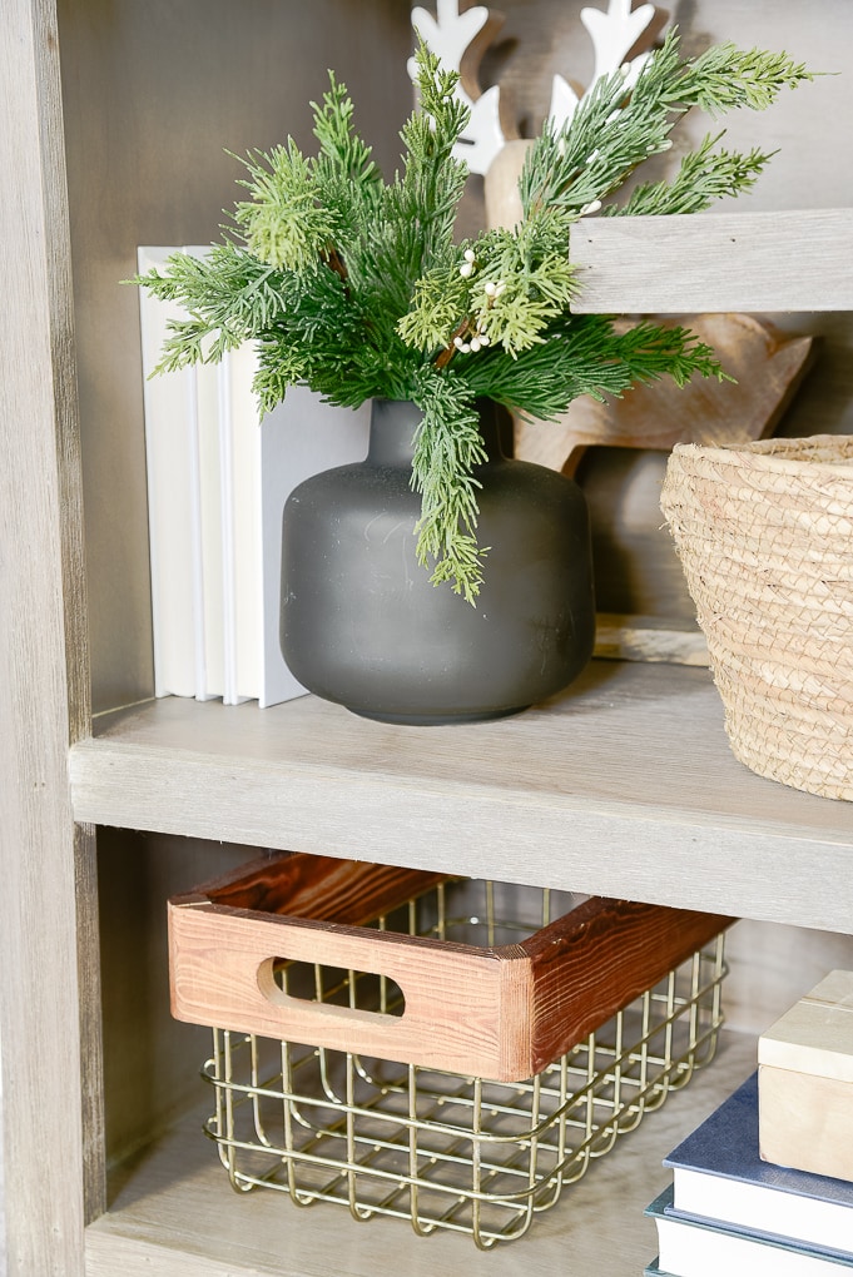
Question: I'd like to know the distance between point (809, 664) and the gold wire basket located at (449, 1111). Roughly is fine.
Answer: 50 centimetres

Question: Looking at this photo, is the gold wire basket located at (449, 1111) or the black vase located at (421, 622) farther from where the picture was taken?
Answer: the gold wire basket

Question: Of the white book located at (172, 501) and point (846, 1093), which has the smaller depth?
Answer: point (846, 1093)

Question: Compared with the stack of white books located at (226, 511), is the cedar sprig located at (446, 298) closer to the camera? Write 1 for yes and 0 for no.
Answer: 1

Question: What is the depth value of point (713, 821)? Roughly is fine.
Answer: 116 centimetres

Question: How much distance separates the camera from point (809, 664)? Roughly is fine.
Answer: 116 centimetres

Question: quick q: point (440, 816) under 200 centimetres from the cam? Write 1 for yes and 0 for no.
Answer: 1

